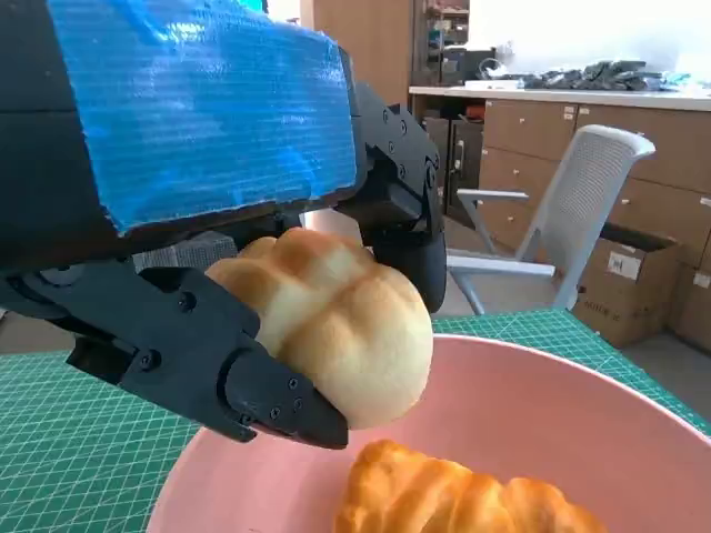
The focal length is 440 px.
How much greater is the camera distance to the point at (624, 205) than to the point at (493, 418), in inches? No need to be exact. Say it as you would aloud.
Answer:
sixty-two inches
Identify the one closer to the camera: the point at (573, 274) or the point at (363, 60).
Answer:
the point at (573, 274)
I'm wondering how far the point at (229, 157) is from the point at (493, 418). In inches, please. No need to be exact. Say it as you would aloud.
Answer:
eight inches
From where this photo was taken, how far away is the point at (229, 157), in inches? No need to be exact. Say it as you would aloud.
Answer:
three inches
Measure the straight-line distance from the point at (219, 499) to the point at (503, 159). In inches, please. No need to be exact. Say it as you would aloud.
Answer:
one hundred one inches
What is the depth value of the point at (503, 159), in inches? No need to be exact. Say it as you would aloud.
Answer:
ninety-seven inches
